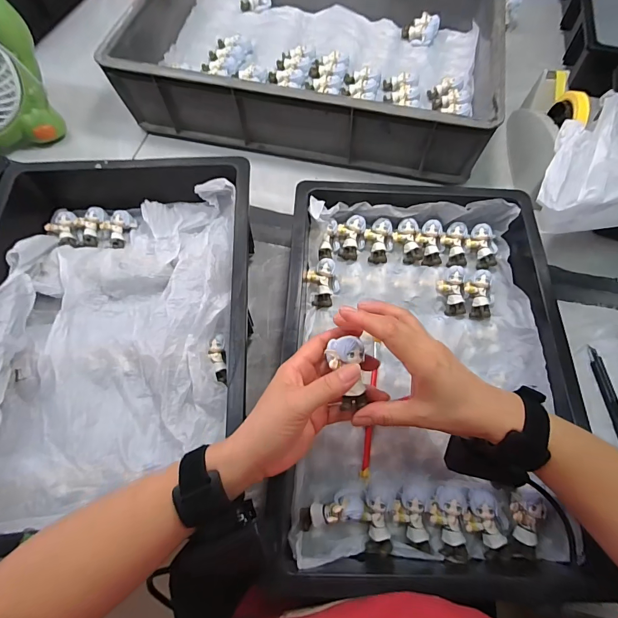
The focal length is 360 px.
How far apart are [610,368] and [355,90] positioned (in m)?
0.571

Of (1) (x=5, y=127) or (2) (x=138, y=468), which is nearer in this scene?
(2) (x=138, y=468)

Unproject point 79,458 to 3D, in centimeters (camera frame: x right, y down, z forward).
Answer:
(-24.3, 16.0, 40.0)

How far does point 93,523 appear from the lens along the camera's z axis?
280 mm

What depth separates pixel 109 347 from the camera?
45.0cm

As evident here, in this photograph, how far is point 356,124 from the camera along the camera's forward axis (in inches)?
21.36

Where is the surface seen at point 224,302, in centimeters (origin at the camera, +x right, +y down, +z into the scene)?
(-9.7, -0.7, 43.0)

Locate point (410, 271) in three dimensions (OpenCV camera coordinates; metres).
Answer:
(0.139, -0.050, 0.477)

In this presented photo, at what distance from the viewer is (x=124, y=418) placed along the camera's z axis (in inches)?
16.83

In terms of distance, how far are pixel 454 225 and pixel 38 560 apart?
537 mm

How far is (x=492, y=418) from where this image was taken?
0.888 feet

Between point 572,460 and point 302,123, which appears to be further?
point 302,123

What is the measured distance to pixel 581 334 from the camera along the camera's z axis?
1.474 ft

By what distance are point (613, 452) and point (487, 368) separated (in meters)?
0.165

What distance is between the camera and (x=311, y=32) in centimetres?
69.8

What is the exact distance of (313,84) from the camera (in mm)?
623

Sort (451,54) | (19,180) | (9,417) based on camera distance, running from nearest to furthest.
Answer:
1. (9,417)
2. (19,180)
3. (451,54)

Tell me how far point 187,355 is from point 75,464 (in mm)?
155

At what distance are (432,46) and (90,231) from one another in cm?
69.0

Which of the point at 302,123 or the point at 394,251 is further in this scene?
the point at 302,123

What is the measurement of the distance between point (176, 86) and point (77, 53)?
0.357 m

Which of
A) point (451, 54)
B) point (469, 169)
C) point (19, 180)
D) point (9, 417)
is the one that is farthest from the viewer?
point (451, 54)

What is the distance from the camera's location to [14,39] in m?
0.545
